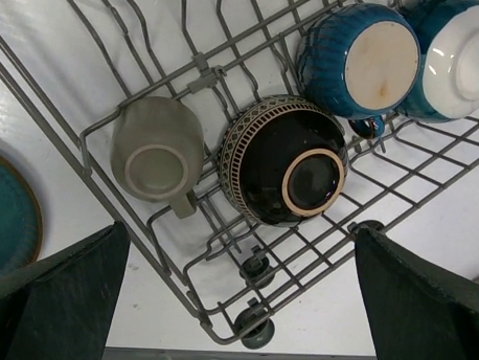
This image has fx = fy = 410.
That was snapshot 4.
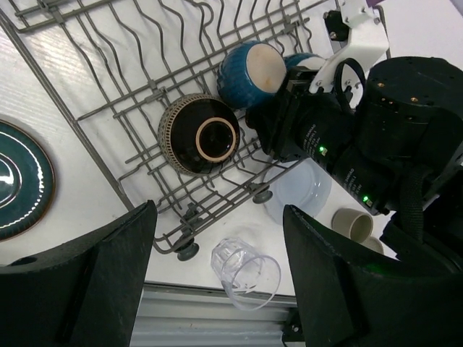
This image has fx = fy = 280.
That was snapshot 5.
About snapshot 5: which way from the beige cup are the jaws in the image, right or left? left
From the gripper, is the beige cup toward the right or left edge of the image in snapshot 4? left
